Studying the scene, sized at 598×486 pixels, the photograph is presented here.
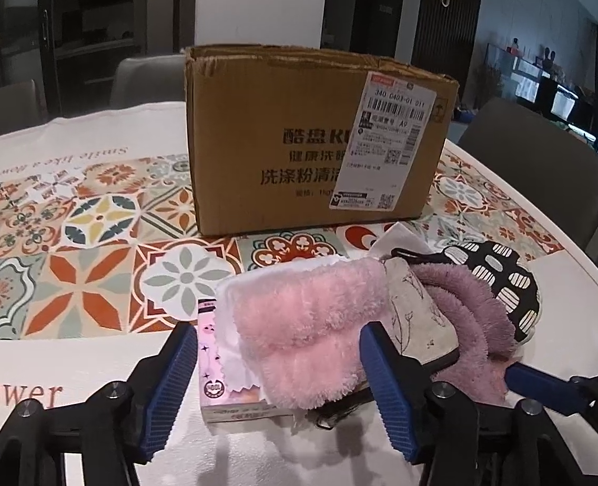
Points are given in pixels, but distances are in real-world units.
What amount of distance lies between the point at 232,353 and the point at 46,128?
68.0 cm

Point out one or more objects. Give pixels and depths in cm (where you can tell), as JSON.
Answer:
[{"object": "pink towel", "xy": [307, 322], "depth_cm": 11.7}, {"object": "table", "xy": [596, 287]}, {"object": "small packet", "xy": [221, 388], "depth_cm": 14.5}, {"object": "cardboard box", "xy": [282, 150], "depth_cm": 23.8}]

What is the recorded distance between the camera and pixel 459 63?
230.8 cm

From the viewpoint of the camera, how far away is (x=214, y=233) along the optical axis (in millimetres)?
270

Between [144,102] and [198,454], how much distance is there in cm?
71.0

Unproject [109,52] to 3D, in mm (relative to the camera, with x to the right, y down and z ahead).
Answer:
(-1825, -1894, 2371)

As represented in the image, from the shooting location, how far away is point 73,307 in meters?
0.195

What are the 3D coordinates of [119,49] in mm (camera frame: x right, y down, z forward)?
(-1721, -1911, 2394)

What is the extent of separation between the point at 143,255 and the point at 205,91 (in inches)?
5.61

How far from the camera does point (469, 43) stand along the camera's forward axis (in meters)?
2.194

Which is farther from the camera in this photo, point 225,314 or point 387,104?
point 387,104

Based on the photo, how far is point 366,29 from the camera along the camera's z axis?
2798mm

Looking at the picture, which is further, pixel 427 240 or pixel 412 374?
pixel 427 240

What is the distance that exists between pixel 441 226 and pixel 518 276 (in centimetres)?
14.4

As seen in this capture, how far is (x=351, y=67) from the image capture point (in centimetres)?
21.0

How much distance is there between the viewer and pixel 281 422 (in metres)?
0.159

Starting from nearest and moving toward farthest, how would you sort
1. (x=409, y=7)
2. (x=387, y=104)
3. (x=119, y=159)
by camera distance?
(x=387, y=104) < (x=119, y=159) < (x=409, y=7)

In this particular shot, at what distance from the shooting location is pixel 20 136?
0.470 m
